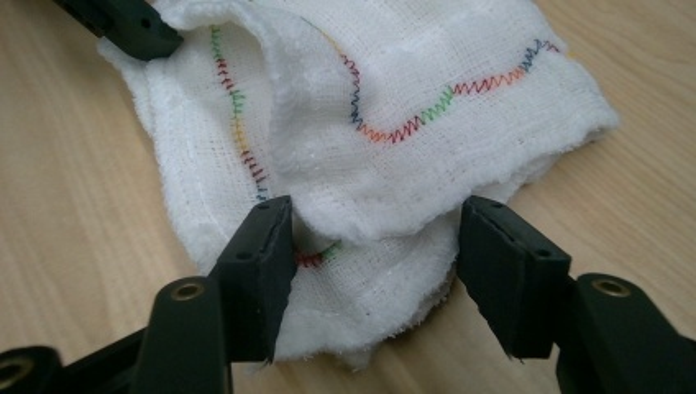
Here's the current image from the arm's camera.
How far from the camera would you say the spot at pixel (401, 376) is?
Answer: approx. 3.9 inches
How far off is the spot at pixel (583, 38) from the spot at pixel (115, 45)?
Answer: approx. 7.4 inches
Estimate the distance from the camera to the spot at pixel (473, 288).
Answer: approx. 3.3 inches
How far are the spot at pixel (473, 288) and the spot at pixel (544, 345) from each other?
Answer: approx. 0.8 inches
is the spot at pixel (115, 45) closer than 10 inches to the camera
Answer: yes
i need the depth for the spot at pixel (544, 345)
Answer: approx. 2.7 inches
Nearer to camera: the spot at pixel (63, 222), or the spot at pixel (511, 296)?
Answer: the spot at pixel (511, 296)
